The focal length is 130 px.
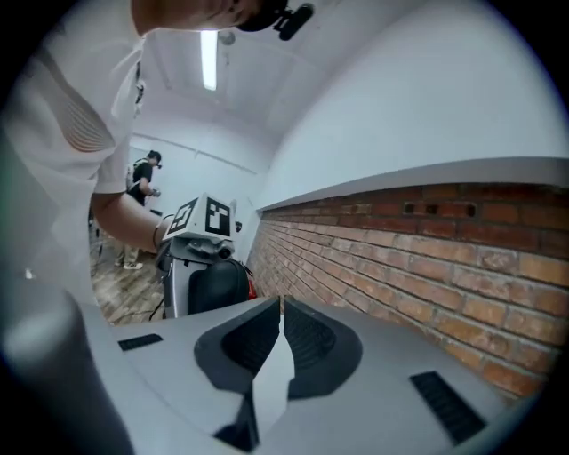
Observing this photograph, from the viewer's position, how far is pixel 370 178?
373mm

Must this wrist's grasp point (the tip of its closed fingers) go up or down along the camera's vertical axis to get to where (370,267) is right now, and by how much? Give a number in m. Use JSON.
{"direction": "down", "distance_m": 0.077}

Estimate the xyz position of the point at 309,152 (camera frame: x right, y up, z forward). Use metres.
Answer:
(0.184, 0.566, 0.880)

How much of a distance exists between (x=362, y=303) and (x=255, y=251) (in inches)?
69.71

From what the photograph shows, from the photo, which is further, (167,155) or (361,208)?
(167,155)

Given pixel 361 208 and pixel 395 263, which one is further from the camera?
pixel 361 208

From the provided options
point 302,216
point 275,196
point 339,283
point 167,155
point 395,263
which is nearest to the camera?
point 395,263

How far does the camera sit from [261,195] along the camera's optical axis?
2.170 metres

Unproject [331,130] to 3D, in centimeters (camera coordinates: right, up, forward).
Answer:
(28.5, 61.3, 68.2)

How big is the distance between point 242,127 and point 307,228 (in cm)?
263.5

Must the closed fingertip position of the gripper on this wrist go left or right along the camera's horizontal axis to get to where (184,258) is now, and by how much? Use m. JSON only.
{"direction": "left", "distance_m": 0.114}

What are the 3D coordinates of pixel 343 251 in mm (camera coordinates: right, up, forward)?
(258, -89, 553)

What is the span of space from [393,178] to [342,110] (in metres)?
0.646

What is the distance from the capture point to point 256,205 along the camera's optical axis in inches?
91.24

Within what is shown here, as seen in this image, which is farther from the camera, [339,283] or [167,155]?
[167,155]

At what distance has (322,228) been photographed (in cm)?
74.2

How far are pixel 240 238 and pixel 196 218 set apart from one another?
7.812 ft

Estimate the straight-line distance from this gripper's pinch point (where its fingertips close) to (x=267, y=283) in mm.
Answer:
1181

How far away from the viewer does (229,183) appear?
2299mm

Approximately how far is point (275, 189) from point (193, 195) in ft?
5.336

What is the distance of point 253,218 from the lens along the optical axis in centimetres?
247.8

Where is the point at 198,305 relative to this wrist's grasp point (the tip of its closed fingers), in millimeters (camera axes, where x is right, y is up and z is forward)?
(-91, -32, 20)

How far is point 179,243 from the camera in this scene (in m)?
0.141

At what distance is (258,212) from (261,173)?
2.565 feet

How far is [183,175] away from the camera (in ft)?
6.433

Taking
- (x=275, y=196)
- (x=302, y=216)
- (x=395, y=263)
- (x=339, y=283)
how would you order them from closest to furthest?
(x=395, y=263) → (x=339, y=283) → (x=302, y=216) → (x=275, y=196)

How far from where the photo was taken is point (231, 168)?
2277 mm
